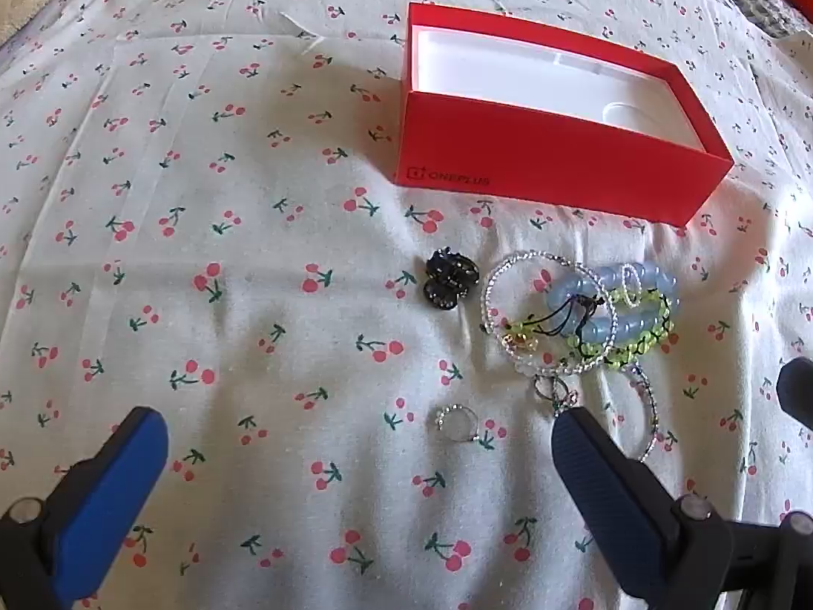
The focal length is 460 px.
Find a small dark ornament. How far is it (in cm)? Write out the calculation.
Position in the image: (451, 273)
Edges: (429, 260), (465, 295)
Size in the image = sqrt((465 - 429)^2 + (295 - 260)^2) = 50 px
Real size: about 2.2 cm
Distance from the camera = focal length * real size / size in the image = 460 * 2.2 / 50 = 20.2 cm
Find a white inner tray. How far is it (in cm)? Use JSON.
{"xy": [451, 61], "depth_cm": 22.1}
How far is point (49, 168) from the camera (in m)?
0.23
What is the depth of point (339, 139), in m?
0.22
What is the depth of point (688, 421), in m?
0.17
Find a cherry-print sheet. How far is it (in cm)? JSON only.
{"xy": [154, 205], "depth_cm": 21.2}
